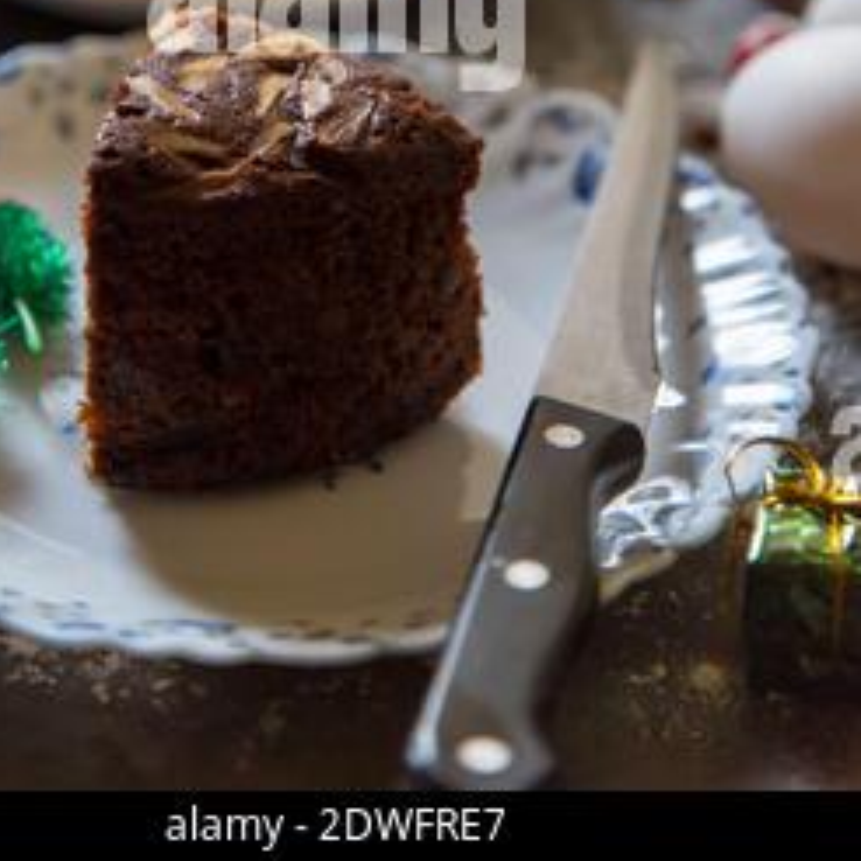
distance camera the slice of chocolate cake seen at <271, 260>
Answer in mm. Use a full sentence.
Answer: Seen from the camera, the slice of chocolate cake seen at <271, 260> lies at a depth of 838 millimeters.
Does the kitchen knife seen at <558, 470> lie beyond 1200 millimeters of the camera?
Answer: no
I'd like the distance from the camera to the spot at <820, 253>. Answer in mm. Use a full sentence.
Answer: Seen from the camera, the spot at <820, 253> lies at a depth of 930 millimeters.
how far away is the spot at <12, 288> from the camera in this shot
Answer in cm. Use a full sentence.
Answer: In camera coordinates, the spot at <12, 288> has a depth of 88.9 centimeters.
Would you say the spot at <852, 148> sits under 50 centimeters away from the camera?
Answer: no
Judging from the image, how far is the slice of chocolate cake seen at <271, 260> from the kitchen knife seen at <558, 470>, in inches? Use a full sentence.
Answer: As the crow flies, the slice of chocolate cake seen at <271, 260> to the kitchen knife seen at <558, 470> is 2.9 inches.
